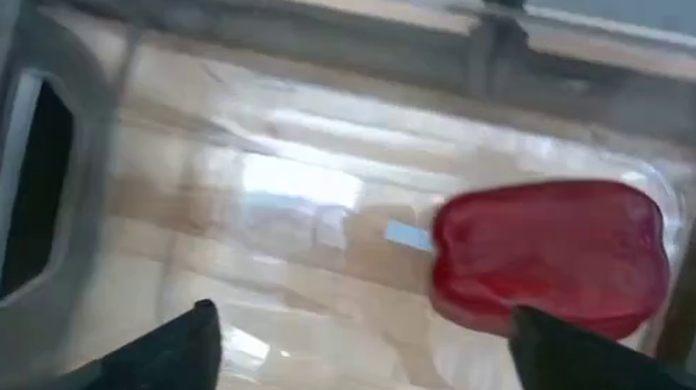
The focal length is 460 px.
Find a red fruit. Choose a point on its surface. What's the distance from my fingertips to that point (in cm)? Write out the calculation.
Where the fingertips would meet: pixel (366, 324), depth: about 10.9 cm
Red fruit: pixel (551, 259), depth: about 16.6 cm
Ahead = object depth - fingertip depth = 16.6 - 10.9 = 5.7 cm
Right of the fingertips: about 7.4 cm
Down from the fingertips: about -1.4 cm
Total distance = sqrt(ahead^2 + right^2 + down^2) = sqrt(5.7^2 + 7.4^2 + (-1.4)^2) = 9.4 cm
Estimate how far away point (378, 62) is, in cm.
22.4
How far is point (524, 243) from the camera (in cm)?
16.9
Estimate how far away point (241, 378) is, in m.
0.235
